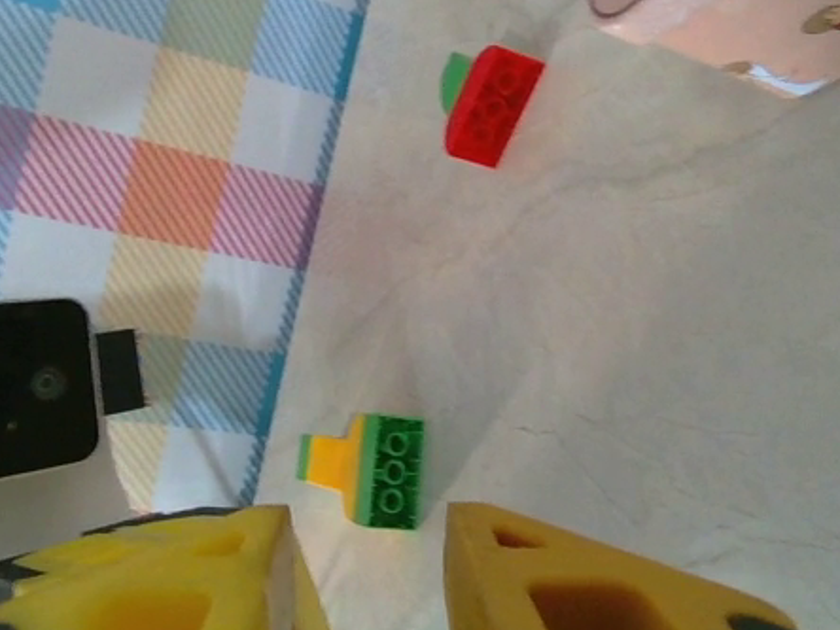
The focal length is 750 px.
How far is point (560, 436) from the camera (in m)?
0.334
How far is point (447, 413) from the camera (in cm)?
42.1
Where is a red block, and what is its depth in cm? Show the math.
Pixel: (504, 76)
Endpoints: (464, 160), (514, 53)
Size in pixels = √((514 - 464)² + (160 - 53)²) = 118 px
True size ≈ 6.2 cm
Depth = focal length · true size / size in pixels = 750 · 6.2 / 118 = 39.4 cm
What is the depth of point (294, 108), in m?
0.731
